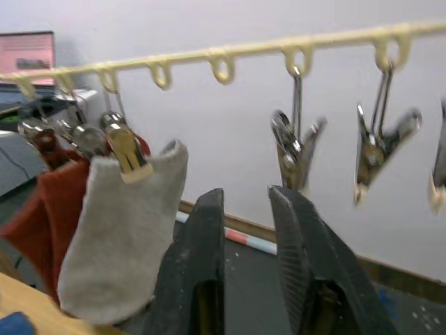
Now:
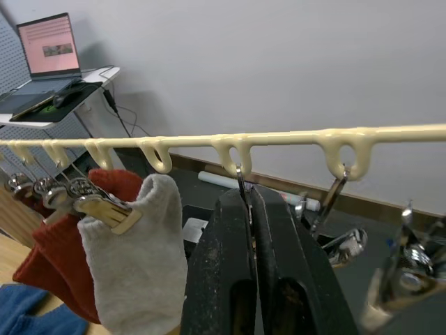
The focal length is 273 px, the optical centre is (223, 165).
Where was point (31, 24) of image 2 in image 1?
[8, 36]
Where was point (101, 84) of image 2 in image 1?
[75, 102]
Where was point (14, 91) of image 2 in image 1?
out of view
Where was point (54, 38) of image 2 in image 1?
[31, 52]
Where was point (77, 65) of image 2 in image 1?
[51, 82]
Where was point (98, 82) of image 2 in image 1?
[72, 100]
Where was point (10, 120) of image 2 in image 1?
out of view
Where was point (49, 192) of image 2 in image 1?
moved
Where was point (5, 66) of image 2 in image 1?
out of view
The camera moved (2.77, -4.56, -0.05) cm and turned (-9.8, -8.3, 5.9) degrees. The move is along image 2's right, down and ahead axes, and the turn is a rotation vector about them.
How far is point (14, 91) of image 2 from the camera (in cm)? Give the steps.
In image 1: out of view, so can't triangulate
Depth by eye ~ 115.3 cm
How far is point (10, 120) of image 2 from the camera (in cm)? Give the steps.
In image 1: out of view, so can't triangulate
Depth by eye ~ 95.1 cm
